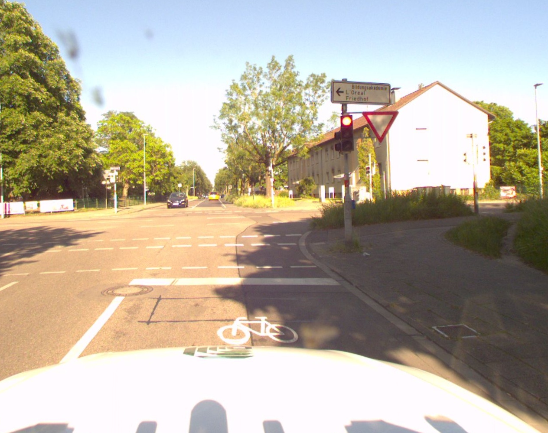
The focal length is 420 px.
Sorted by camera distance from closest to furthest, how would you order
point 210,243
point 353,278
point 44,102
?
point 353,278, point 210,243, point 44,102

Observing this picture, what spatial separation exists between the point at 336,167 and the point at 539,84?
21.4 metres

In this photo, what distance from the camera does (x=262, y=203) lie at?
33817mm

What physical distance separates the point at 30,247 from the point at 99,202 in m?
30.2

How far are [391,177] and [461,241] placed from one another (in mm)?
29408

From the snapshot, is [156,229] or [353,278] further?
[156,229]

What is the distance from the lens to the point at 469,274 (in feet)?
23.8

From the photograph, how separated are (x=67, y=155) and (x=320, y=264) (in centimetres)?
2454

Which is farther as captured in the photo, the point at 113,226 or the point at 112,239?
the point at 113,226

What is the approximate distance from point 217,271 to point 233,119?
32250 mm

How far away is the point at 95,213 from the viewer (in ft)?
101

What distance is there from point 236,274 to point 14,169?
2757 cm

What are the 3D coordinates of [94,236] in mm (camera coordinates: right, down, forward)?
(-6368, 709, 14123)

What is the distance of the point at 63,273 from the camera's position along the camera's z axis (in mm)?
7527

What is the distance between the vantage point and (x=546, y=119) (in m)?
41.6

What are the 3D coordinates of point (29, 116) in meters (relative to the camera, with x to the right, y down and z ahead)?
(-17.77, -7.07, 27.74)

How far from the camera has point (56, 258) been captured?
9516 millimetres

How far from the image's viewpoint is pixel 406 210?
15.0 m

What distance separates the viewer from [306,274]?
7680mm

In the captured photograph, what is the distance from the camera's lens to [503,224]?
1150 cm

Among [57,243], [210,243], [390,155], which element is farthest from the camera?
[390,155]

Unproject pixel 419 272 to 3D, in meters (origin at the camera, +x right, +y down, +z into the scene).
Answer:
(2.29, 0.89, 7.40)

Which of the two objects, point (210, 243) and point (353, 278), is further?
point (210, 243)
